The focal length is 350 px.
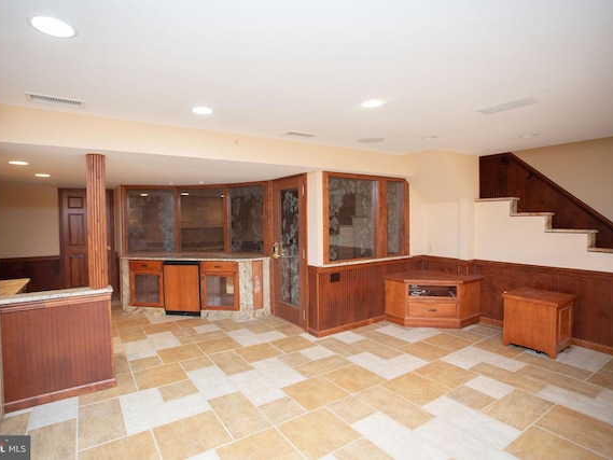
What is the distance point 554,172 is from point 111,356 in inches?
251

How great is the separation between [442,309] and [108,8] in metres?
4.83

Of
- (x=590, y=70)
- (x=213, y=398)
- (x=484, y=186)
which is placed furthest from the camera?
(x=484, y=186)

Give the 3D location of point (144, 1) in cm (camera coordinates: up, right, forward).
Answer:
(93, -66, 140)

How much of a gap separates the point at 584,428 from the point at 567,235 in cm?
253

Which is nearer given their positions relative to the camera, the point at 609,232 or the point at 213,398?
the point at 213,398

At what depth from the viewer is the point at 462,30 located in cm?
169

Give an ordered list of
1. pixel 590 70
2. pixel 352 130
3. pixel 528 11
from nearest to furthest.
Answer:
pixel 528 11 → pixel 590 70 → pixel 352 130

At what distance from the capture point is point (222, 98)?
2565 millimetres

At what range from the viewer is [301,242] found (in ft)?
16.0

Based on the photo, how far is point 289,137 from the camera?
3856 millimetres

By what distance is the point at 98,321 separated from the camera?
320 centimetres

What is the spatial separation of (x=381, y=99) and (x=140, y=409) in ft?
10.3

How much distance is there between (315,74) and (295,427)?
2.49 m

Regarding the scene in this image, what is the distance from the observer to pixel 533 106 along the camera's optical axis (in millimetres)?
2855

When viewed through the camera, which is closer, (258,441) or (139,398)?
(258,441)

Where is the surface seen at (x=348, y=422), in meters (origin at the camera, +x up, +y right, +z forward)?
(-1.47, 0.32, 2.67)

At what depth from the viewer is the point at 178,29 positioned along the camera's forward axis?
1.62m

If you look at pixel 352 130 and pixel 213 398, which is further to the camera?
pixel 352 130

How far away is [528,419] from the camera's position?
8.91 feet

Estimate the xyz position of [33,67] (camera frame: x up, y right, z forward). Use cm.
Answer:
(95, -160, 202)

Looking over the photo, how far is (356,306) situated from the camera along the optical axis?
493cm

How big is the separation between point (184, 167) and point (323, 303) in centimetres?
243
